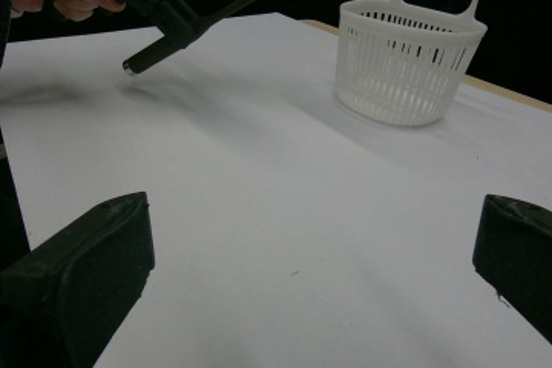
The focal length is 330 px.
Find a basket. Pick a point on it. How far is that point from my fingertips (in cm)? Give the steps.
Where the fingertips would meet: at (311, 203), depth ≈ 11.2 cm
Basket: at (408, 43), depth ≈ 28.9 cm
Ahead = object depth - fingertip depth = 28.9 - 11.2 = 17.7 cm
Right of the fingertips ≈ 9.9 cm
Down from the fingertips ≈ -12.8 cm
Total distance = √(ahead² + right² + down²) = √(17.7² + 9.9² + (-12.8)²) = 24.0 cm
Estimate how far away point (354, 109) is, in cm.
35.6
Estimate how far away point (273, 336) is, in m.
0.166
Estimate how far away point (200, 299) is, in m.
0.180
